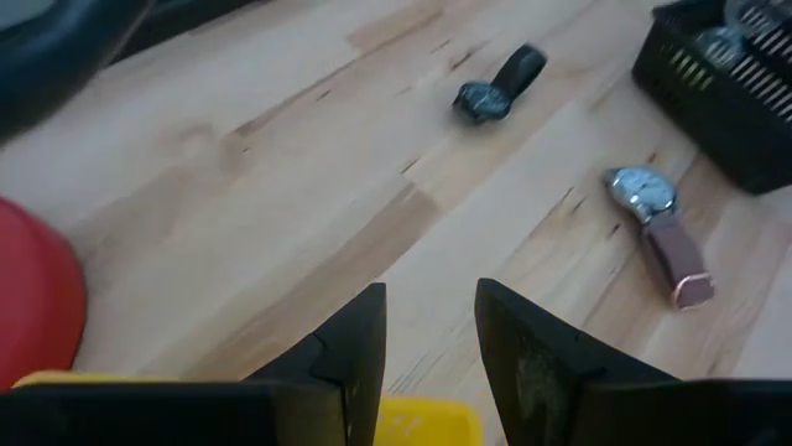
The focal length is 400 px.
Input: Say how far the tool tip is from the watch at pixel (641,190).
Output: 0.203 meters
